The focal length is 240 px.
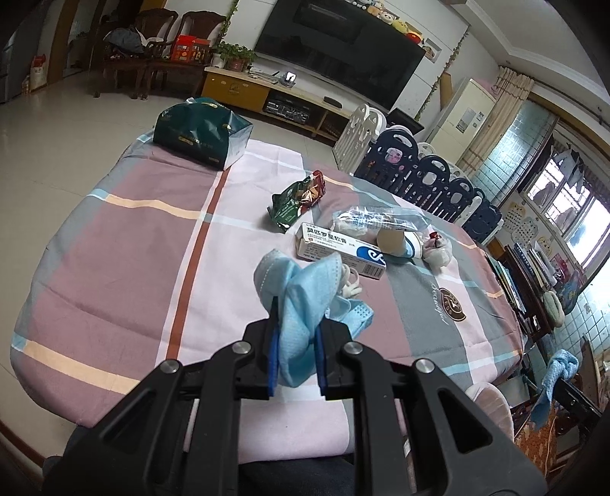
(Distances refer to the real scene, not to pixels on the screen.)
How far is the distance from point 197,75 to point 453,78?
296.5cm

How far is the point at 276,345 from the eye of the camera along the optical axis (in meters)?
0.083

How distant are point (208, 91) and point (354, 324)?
7.584 ft

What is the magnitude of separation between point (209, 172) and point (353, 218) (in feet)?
0.765

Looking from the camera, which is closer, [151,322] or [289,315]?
[289,315]

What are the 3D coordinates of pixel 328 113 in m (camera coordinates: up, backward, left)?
(1.307, -2.055, -0.328)

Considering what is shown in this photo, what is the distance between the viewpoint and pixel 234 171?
14.52 inches

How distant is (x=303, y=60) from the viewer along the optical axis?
1.883 m

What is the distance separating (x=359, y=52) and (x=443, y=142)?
54.91 inches

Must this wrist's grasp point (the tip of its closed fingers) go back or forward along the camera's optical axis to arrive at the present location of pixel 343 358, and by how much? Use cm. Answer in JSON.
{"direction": "back", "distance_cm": 5.8}

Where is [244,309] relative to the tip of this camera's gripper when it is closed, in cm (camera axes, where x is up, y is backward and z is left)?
(-2.6, -8.4, 4.8)

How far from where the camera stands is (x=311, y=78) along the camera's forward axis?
6.735 feet

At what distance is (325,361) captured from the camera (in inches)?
2.82

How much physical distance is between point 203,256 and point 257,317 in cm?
8.6

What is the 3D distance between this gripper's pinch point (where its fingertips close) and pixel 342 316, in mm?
33

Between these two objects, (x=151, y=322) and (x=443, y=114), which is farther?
(x=443, y=114)

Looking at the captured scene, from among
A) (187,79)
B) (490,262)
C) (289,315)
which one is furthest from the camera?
(187,79)

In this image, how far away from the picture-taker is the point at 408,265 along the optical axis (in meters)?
0.390

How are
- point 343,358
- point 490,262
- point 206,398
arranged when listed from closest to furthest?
point 206,398, point 343,358, point 490,262

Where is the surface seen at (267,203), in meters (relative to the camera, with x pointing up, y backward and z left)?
(0.061, -0.341, 0.042)

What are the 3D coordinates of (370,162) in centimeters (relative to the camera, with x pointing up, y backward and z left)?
(57.8, -150.9, -52.0)

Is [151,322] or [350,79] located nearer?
[151,322]

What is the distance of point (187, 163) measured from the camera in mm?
333

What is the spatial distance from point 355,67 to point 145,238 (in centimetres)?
268.4

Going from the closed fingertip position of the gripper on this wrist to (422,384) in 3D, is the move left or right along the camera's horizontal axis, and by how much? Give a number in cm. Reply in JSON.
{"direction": "right", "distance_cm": 3.7}

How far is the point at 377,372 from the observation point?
6.1cm

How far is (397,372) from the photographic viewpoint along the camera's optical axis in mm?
66
